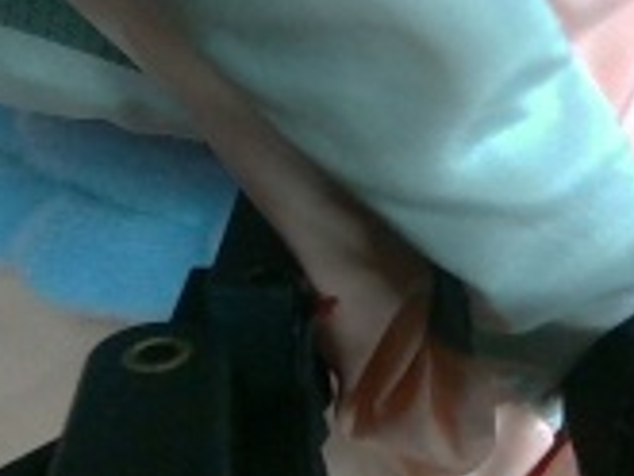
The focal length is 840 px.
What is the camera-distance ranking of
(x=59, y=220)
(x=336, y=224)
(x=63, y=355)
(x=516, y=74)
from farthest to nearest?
(x=63, y=355) → (x=59, y=220) → (x=336, y=224) → (x=516, y=74)

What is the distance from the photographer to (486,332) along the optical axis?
0.255ft

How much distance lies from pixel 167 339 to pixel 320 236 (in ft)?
0.06

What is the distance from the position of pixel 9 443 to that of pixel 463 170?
12.1 centimetres

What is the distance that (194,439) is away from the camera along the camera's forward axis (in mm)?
63

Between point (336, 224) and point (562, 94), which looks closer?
point (562, 94)

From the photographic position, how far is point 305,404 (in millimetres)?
82

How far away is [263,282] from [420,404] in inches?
0.85

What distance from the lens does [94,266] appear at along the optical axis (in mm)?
127

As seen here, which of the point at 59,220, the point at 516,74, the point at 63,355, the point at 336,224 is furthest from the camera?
the point at 63,355

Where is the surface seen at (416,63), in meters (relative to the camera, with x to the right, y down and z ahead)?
(0.007, -0.012, 0.055)

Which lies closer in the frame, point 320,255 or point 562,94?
point 562,94

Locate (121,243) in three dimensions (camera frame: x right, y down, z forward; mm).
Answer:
(-29, 1, 128)

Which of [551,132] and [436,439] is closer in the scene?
[551,132]

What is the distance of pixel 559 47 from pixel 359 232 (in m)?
0.03

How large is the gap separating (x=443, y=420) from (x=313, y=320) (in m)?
0.02

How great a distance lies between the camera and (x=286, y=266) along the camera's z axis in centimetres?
8.2

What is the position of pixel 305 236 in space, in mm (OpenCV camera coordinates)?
(-1, 0, 80)

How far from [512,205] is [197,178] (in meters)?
0.07

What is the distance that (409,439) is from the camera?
0.291 ft

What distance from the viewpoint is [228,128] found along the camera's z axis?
0.250 feet

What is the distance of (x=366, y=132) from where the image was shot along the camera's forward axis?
6.1cm

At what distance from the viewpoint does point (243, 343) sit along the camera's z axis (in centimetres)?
8.0
